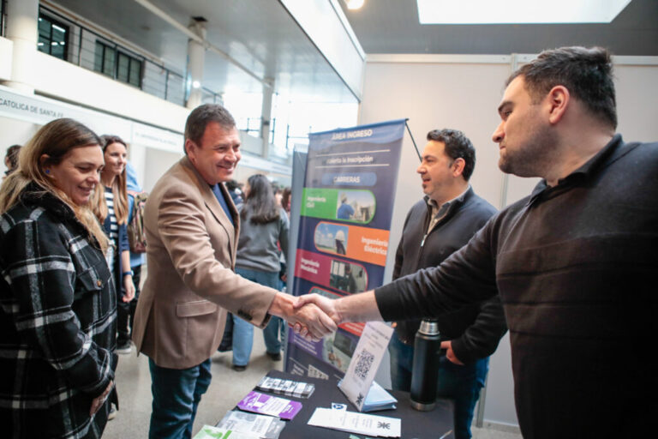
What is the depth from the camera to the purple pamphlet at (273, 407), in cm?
124.9
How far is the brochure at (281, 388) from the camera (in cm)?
138.4
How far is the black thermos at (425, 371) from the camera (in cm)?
128.7
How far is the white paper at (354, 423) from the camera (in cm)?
118.7
